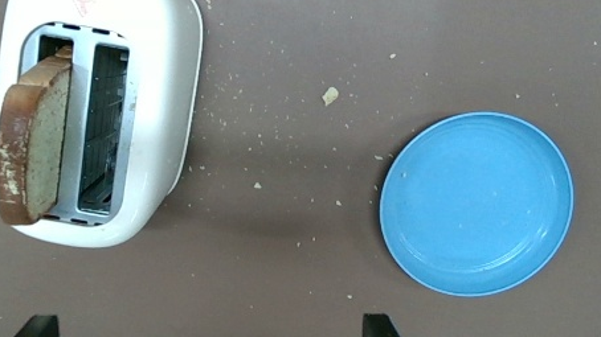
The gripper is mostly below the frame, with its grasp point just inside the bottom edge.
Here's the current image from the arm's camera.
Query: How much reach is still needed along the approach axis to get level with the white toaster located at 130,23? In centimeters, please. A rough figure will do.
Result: 21 centimeters
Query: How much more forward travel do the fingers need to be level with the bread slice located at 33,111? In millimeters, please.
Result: 156 millimeters
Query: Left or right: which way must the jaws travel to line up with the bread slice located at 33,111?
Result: left
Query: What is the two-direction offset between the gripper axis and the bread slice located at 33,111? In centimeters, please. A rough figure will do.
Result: 12 centimeters left; 6 centimeters up
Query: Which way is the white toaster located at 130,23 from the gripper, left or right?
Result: left
